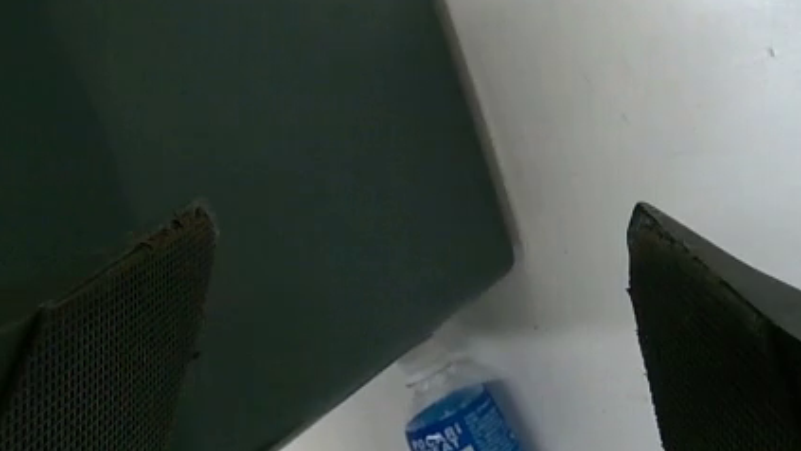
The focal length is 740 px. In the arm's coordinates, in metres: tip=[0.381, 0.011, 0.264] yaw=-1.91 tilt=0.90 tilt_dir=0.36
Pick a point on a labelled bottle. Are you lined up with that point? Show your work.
Labelled bottle: pixel (464, 448)
Spot straight below the gripper: (782, 74)
Offset right in the picture ≈ -0.146 m
Offset up in the picture ≈ -0.240 m
Picture right, in the arm's axes = (cos(yaw), sin(yaw)) = (cos(-1.91), sin(-1.91)) = (-0.333, -0.943)
Picture up, in the arm's axes = (-sin(yaw), cos(yaw)) = (0.943, -0.333)
Move = offset right · picture right + offset up · picture up = -0.146 · (-0.333, -0.943) + (-0.240) · (0.943, -0.333) = (-0.178, 0.218) m
Target = tip + move = (0.381, 0.011) + (-0.178, 0.218) = (0.203, 0.229) m
Distance to move = √((-0.178)² + 0.218²) = 0.281 m
Lined up (within 0.02 m)? 0.281 ≥ 0.02, so no
